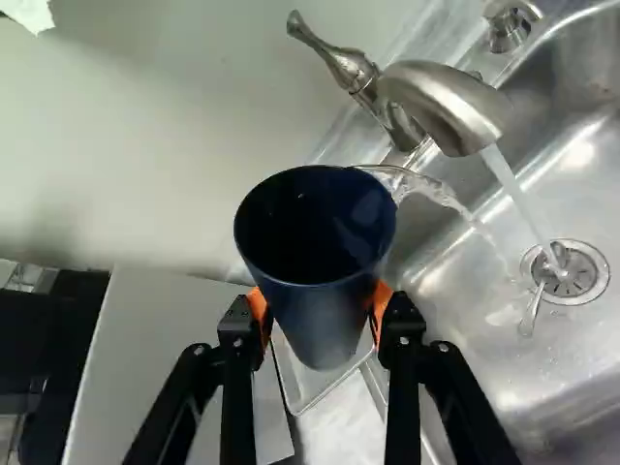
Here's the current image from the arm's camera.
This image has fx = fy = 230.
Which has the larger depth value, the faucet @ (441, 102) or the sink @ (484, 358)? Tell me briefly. The sink.
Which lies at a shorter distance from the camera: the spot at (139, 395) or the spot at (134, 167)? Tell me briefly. The spot at (139, 395).
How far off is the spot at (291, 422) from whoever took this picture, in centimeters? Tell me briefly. Approximately 42.5 cm.
